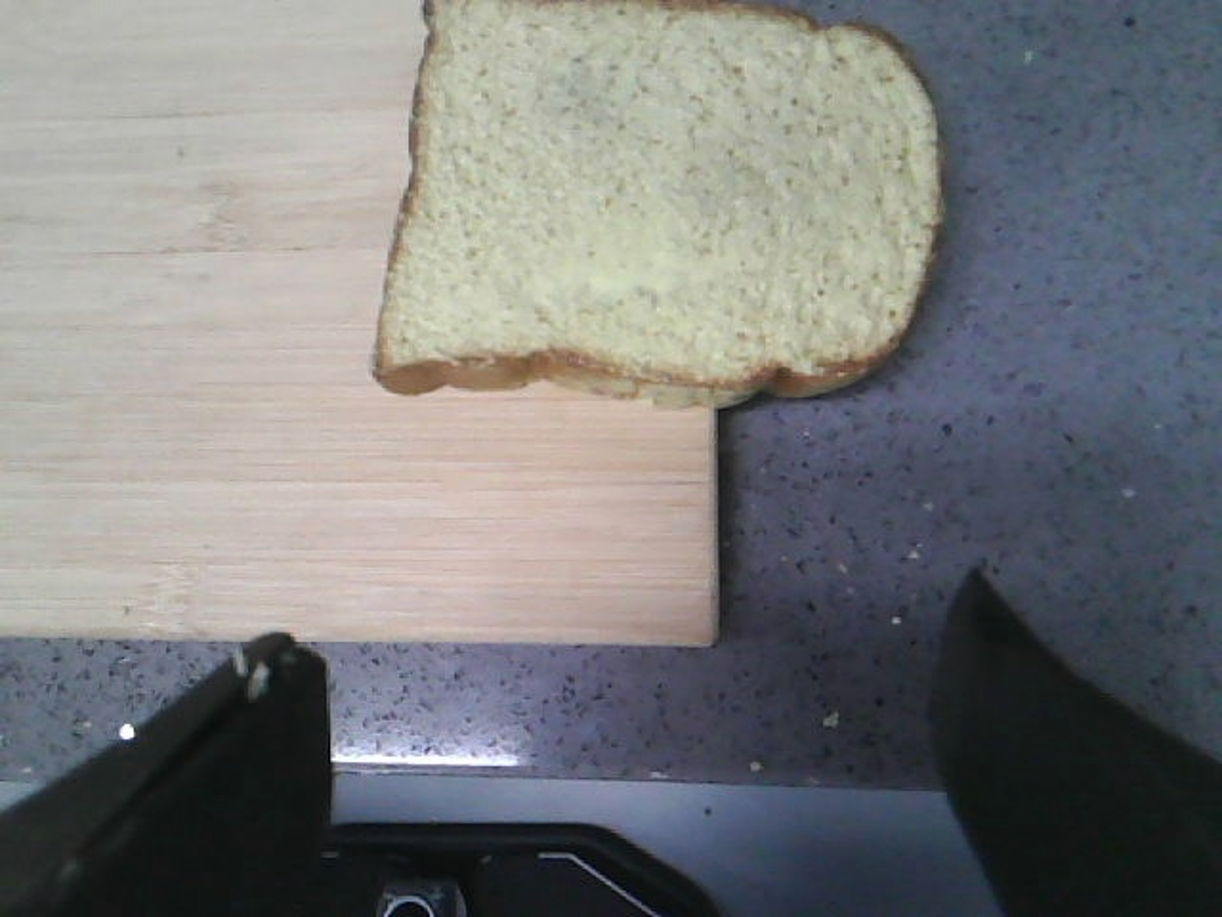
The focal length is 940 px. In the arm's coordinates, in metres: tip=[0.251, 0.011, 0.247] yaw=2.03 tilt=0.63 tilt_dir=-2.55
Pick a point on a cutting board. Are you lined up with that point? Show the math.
Cutting board: at (214, 476)
Spot straight below the gripper: (677, 690)
Gap right in the image ~ -0.123 m
Gap up in the image ~ 0.058 m
Image right, in the arm's axes = (cos(yaw), sin(yaw)) = (cos(2.03), sin(2.03)) = (-0.443, 0.896)
Image up, in the arm's axes = (-sin(yaw), cos(yaw)) = (-0.896, -0.443)
Move = gap right * image right + gap up * image up = -0.123 * (-0.443, 0.896) + 0.058 * (-0.896, -0.443) = (0.003, -0.136) m
New position = tip + move = (0.251, 0.011) + (0.003, -0.136) = (0.254, -0.125) m
Distance to move = sqrt(0.003**2 + (-0.136)**2) = 0.136 m
Lined up (within 0.02 m)? 0.136 >= 0.02, so no
